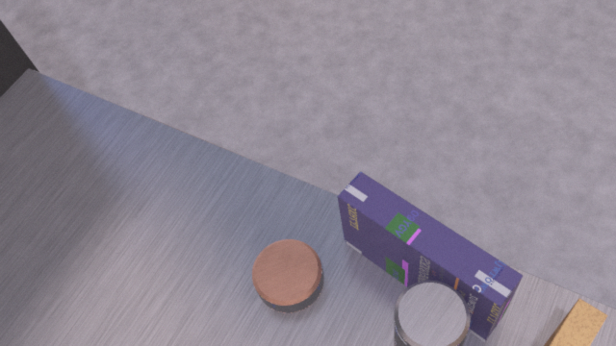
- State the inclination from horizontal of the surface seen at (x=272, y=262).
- About 0 deg
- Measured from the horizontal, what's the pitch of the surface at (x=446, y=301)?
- About 0 deg
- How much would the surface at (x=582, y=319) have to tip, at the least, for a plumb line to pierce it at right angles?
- About 0 deg
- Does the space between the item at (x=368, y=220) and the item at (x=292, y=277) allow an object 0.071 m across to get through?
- No
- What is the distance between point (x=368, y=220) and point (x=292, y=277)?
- About 0.125 m
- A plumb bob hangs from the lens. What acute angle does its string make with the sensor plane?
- About 57 deg
